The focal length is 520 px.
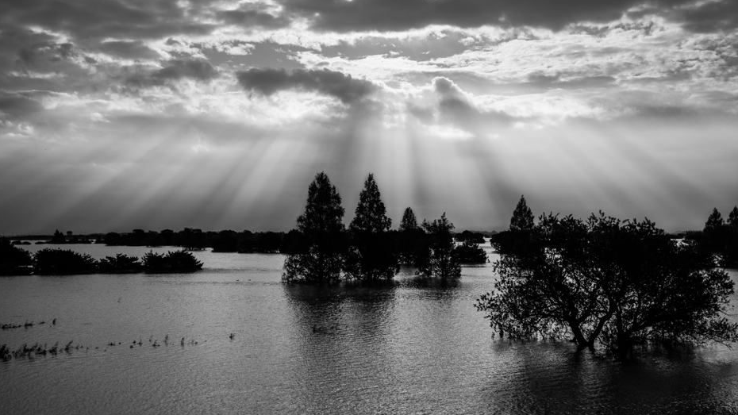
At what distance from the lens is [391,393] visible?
21207 mm

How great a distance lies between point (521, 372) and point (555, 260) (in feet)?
23.5

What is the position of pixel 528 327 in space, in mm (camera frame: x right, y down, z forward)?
(9515, 7138, 30968)

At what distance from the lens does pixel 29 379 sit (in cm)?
2290

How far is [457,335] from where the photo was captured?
32.9 m

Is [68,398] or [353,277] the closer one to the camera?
[68,398]

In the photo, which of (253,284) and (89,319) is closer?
(89,319)

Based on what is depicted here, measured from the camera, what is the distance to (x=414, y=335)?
3299 cm

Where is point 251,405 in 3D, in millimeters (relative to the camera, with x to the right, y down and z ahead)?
(-4407, 7468, 19845)

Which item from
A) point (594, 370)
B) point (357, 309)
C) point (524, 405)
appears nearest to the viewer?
point (524, 405)

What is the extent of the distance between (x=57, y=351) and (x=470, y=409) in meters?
22.1

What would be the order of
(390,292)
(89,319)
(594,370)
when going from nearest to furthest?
1. (594,370)
2. (89,319)
3. (390,292)

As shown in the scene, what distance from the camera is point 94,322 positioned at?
36898 mm

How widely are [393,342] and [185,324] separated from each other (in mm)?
15520

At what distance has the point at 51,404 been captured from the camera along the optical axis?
19.8m

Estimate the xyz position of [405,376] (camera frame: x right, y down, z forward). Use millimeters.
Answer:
(1639, 7638, 23602)

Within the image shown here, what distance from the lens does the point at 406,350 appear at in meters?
28.8

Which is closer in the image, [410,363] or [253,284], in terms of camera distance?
[410,363]

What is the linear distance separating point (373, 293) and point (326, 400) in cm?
3690

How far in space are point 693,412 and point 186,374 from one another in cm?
2070

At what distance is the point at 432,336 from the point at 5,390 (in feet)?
71.4

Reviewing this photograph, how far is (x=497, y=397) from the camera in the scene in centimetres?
2059

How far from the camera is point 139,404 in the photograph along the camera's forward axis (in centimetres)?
1995
